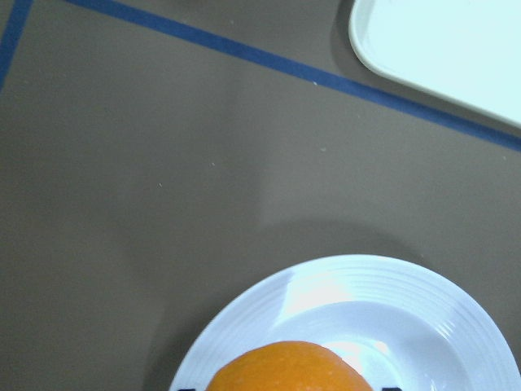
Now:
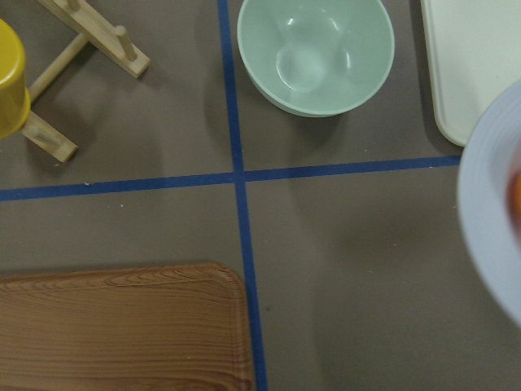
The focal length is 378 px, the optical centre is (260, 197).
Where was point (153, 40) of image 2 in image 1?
out of view
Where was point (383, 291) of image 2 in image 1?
[169, 219]
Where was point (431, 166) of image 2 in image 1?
[313, 80]
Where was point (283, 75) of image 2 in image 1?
out of view
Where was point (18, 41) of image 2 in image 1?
out of view
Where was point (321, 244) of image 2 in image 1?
[106, 120]
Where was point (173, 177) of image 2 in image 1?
out of view
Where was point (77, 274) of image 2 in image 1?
out of view
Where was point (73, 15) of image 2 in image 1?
out of view
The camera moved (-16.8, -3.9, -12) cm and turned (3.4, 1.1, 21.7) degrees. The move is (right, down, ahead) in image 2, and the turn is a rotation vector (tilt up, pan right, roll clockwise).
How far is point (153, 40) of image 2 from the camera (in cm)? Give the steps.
In image 1: out of view, so can't triangulate
Depth by eye ≈ 36.1 cm
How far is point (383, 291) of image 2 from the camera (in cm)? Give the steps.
In image 1: (169, 219)
Lens distortion: small
Without the rotation = (169, 219) rotated by (-3.4, -1.1, -21.7) degrees = (180, 275)
Disparity in x = 180 - 383 = -203 px
Pixels from centre = 180 - 260 = -80 px
Depth = (focal length × move right - pixels from centre × move ahead) / disparity = (378 × (-16.8) - (-80) × (-12)) / (-203) = (-6350.4 - 960) / (-203) = -7310.4 / (-203) = 36.0 cm
